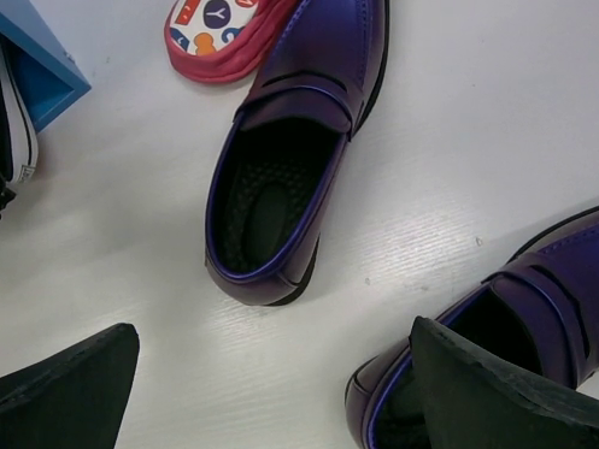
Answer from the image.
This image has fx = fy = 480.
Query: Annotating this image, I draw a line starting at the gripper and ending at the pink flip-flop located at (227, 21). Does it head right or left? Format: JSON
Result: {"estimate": "left"}
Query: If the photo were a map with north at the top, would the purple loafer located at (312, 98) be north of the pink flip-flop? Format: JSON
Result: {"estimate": "no"}
